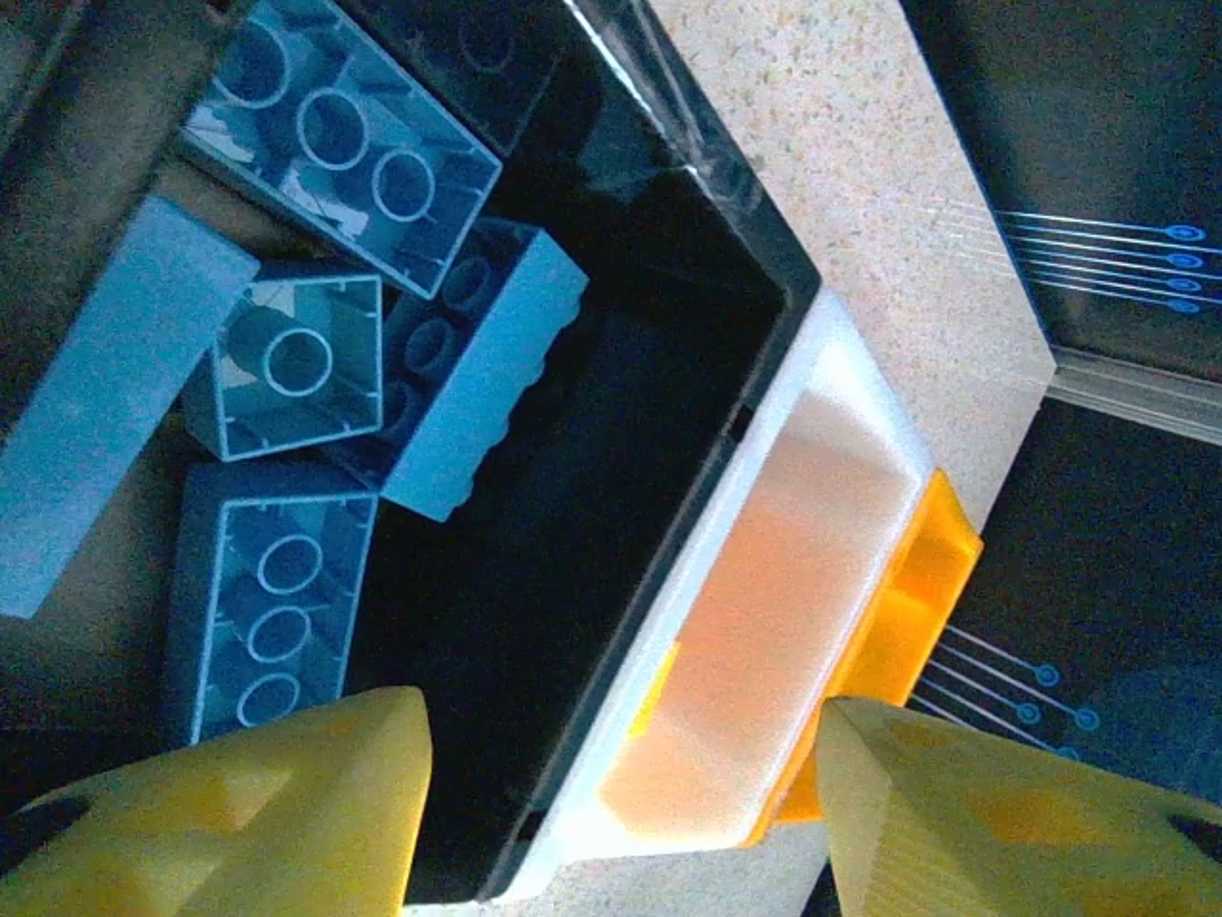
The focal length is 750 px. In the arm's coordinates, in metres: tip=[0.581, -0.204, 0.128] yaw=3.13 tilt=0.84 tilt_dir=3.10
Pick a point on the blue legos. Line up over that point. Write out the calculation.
Blue legos: pixel (308, 365)
Spot straight below the gripper: (311, 503)
Gap right in the picture ≈ 0.007 m
Gap up in the picture ≈ 0.025 m
Picture right, in the arm's axes = (cos(yaw), sin(yaw)) = (cos(3.13), sin(3.13)) = (-1.000, 0.012)
Picture up, in the arm's axes = (-sin(yaw), cos(yaw)) = (-0.012, -1.000)
Move = gap right * picture right + gap up * picture up = 0.007 * (-1.000, 0.012) + 0.025 * (-0.012, -1.000) = (-0.007, -0.025) m
Goal = tip + move = (0.581, -0.204) + (-0.007, -0.025) = (0.574, -0.229) m
Length of the move = sqrt((-0.007)^2 + (-0.025)^2) = 0.026 m
Lined up before moving (within 0.02 m)? 0.026 >= 0.02, so no
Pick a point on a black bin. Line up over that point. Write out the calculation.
Black bin: pixel (621, 430)
Spot straight below the gripper: (311, 503)
Gap right in the picture ≈ 0.056 m
Gap up in the picture ≈ 0.005 m
Picture right, in the arm's axes = (cos(yaw), sin(yaw)) = (cos(3.13), sin(3.13)) = (-1.000, 0.012)
Picture up, in the arm's axes = (-sin(yaw), cos(yaw)) = (-0.012, -1.000)
Move = gap right * picture right + gap up * picture up = 0.056 * (-1.000, 0.012) + 0.005 * (-0.012, -1.000) = (-0.056, -0.004) m
Goal = tip + move = (0.581, -0.204) + (-0.056, -0.004) = (0.525, -0.208) m
Length of the move = sqrt((-0.056)^2 + (-0.004)^2) = 0.056 m
Lined up before moving (within 0.02 m)? 0.056 >= 0.02, so no
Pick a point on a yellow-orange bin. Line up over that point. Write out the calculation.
Yellow-orange bin: pixel (917, 602)
Spot straight below the gripper: (311, 503)
Gap right in the picture ≈ 0.237 m
Gap up in the picture ≈ -0.142 m
Picture right, in the arm's axes = (cos(yaw), sin(yaw)) = (cos(3.13), sin(3.13)) = (-1.000, 0.012)
Picture up, in the arm's axes = (-sin(yaw), cos(yaw)) = (-0.012, -1.000)
Move = gap right * picture right + gap up * picture up = 0.237 * (-1.000, 0.012) + (-0.142) * (-0.012, -1.000) = (-0.235, 0.145) m
Goal = tip + move = (0.581, -0.204) + (-0.235, 0.145) = (0.346, -0.059) m
Length of the move = sqrt((-0.235)^2 + 0.145^2) = 0.276 m
Lined up before moving (within 0.02 m)? 0.276 >= 0.02, so no
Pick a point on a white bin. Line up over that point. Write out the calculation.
White bin: pixel (812, 554)
Spot straight below the gripper: (311, 503)
Gap right in the picture ≈ 0.137 m
Gap up in the picture ≈ -0.066 m
Picture right, in the arm's axes = (cos(yaw), sin(yaw)) = (cos(3.13), sin(3.13)) = (-1.000, 0.012)
Picture up, in the arm's axes = (-sin(yaw), cos(yaw)) = (-0.012, -1.000)
Move = gap right * picture right + gap up * picture up = 0.137 * (-1.000, 0.012) + (-0.066) * (-0.012, -1.000) = (-0.136, 0.068) m
Goal = tip + move = (0.581, -0.204) + (-0.136, 0.068) = (0.445, -0.136) m
Length of the move = sqrt((-0.136)^2 + 0.068^2) = 0.152 m
Lined up before moving (within 0.02 m)? 0.152 >= 0.02, so no
